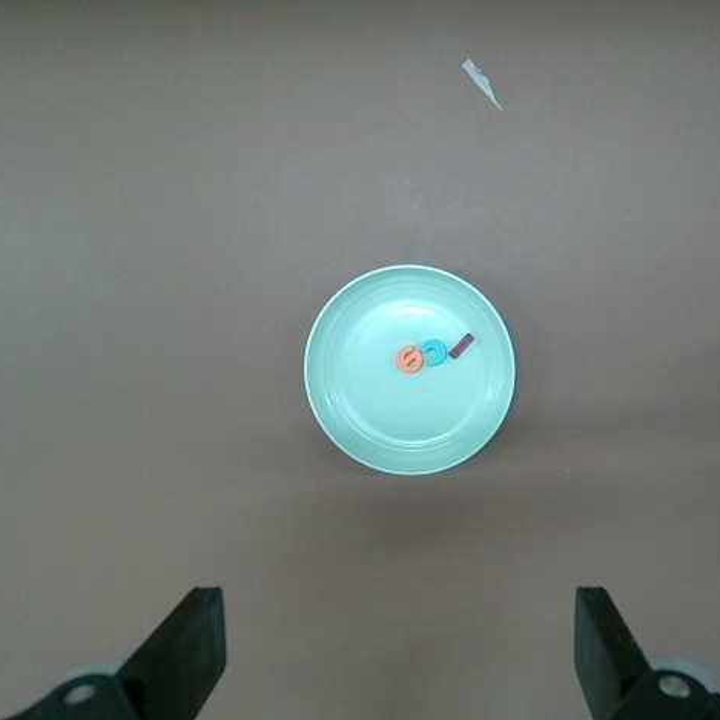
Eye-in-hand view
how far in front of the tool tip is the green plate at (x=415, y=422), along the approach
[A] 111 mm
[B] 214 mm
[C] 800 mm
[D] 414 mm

D

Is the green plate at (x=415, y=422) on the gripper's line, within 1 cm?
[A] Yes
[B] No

B

